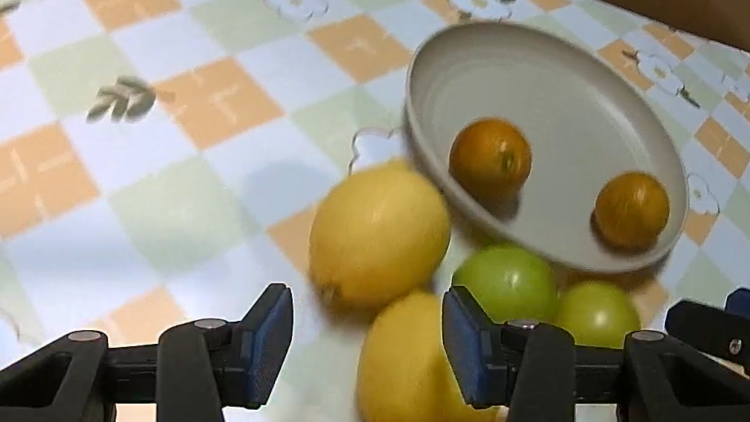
> On a slide of this picture viewed from its printed side, which way from the green fruit at pixel (511, 282) is the lemon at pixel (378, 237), left or right?
left
> When a scanner sweeps this picture from top to bottom, does it reach the small orange fruit at pixel (489, 154) earlier than the green fruit at pixel (511, 282)?
yes
> Would pushing the lemon to the left, as seen from the camera, move it toward the green fruit at pixel (511, 282)?
no
> Counting pixel columns from the left edge, does the beige plate at pixel (587, 126) come before the middle column?
no
> If this image were projected onto a see-through screen, is the small orange fruit at pixel (489, 154) on the right or left for viewers on the projector's side?
right
